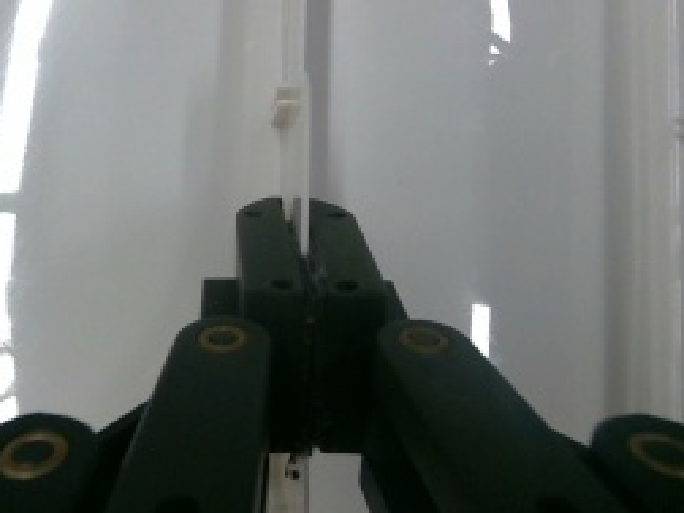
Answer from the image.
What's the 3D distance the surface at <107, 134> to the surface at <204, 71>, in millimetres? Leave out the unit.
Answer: 33
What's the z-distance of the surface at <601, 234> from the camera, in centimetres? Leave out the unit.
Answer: 19
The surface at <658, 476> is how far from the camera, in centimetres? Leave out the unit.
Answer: 6
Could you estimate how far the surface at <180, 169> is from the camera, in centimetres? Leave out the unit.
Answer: 16
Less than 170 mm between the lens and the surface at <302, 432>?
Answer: Yes.
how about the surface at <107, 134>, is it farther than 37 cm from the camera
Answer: No.
